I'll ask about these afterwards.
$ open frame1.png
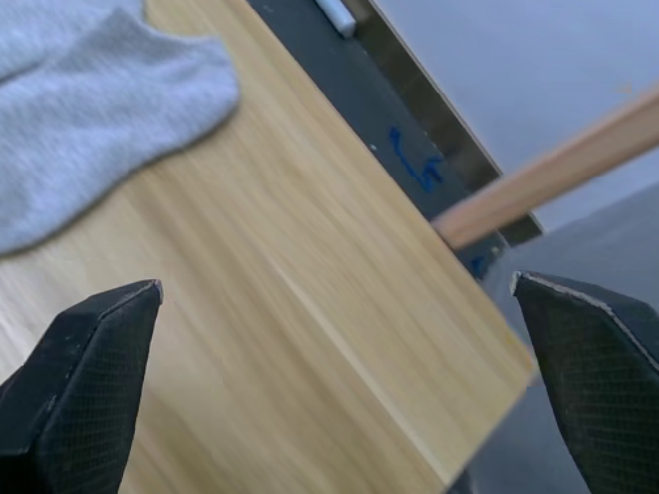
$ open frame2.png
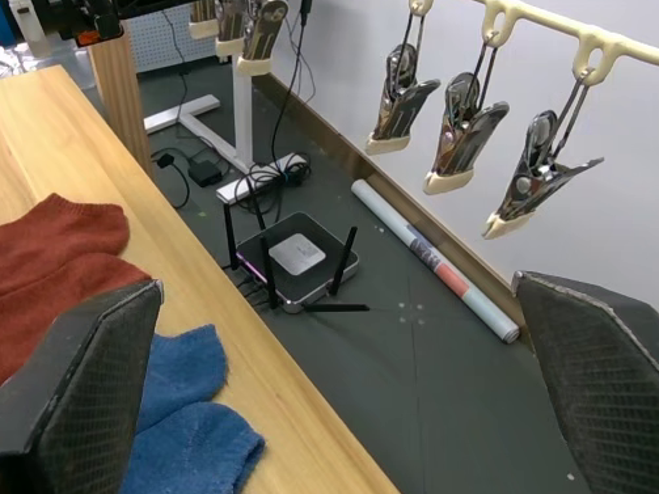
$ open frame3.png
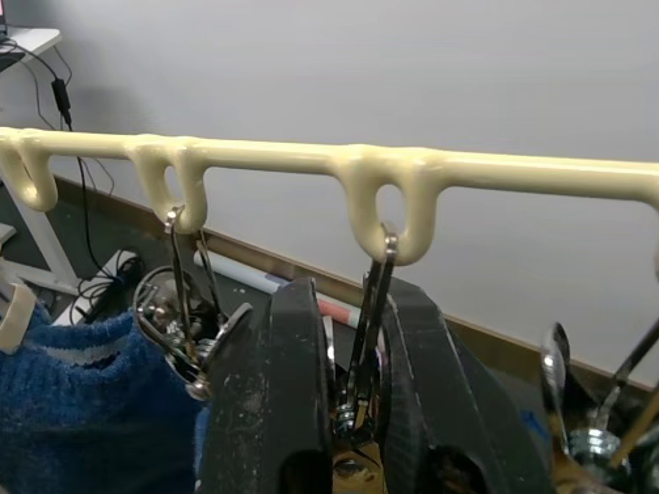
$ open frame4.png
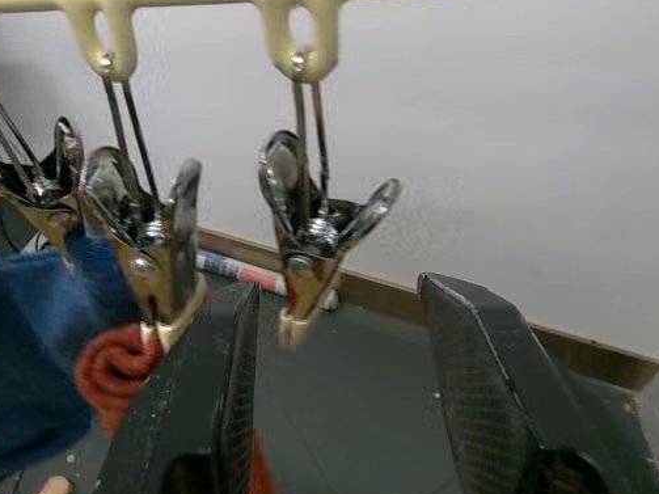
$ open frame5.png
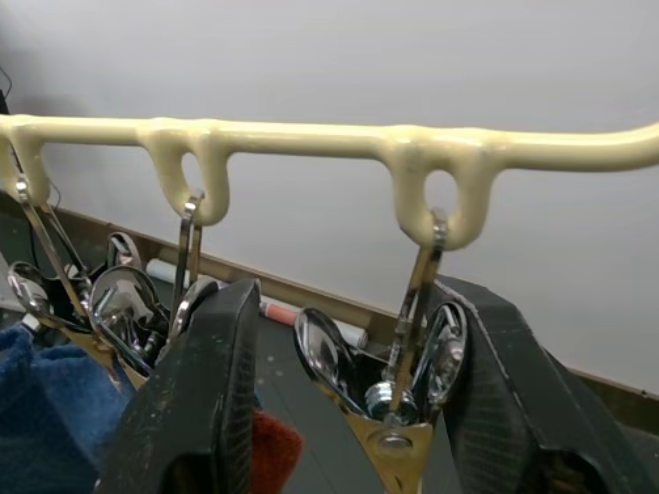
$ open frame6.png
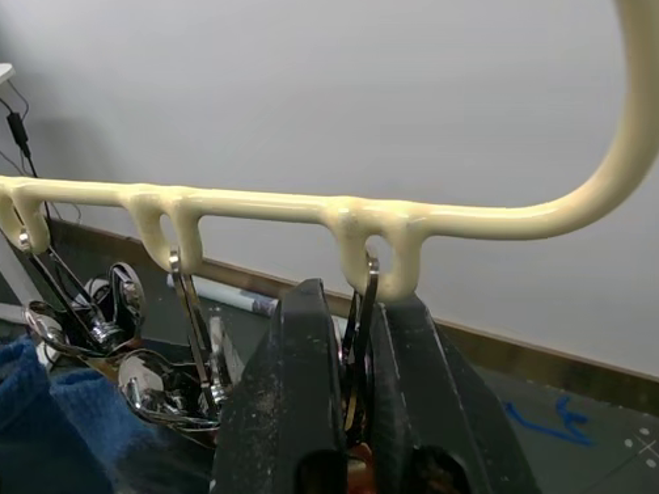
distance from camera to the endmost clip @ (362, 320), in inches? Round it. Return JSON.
{"value_in": 3}
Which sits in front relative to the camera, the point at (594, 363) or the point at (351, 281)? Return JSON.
{"value": "point at (351, 281)"}
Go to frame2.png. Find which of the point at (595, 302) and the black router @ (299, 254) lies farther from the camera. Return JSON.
{"value": "black router @ (299, 254)"}
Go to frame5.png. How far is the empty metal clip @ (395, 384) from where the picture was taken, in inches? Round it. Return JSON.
{"value_in": 4}
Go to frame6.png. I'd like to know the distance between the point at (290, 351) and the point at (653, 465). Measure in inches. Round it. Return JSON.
{"value_in": 41}
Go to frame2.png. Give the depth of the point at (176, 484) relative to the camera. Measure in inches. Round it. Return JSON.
{"value_in": 12}
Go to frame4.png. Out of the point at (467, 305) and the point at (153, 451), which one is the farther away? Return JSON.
{"value": "point at (467, 305)"}
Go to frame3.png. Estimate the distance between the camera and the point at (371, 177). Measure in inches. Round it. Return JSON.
{"value_in": 3}
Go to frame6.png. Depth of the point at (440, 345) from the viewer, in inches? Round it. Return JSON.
{"value_in": 3}
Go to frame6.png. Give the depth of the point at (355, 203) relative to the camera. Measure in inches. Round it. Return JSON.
{"value_in": 3}
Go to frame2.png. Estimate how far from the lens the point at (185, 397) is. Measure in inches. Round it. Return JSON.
{"value_in": 13}
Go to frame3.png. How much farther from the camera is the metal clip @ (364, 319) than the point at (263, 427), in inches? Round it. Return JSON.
{"value_in": 1}
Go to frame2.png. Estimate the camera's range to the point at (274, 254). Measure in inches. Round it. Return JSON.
{"value_in": 50}
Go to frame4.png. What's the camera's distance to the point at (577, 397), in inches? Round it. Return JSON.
{"value_in": 3}
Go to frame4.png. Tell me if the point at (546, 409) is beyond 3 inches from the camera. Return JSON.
{"value": false}
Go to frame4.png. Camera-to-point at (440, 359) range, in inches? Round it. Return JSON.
{"value_in": 4}
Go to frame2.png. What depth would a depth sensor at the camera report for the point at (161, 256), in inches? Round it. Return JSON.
{"value_in": 17}
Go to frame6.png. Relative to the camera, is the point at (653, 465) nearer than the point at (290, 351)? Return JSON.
{"value": false}
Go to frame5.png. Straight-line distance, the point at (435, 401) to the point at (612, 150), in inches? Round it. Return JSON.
{"value_in": 2}
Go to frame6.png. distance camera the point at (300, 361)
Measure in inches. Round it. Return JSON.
{"value_in": 3}
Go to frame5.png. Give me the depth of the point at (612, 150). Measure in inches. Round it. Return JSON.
{"value_in": 3}
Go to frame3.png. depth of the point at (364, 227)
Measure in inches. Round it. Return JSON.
{"value_in": 3}
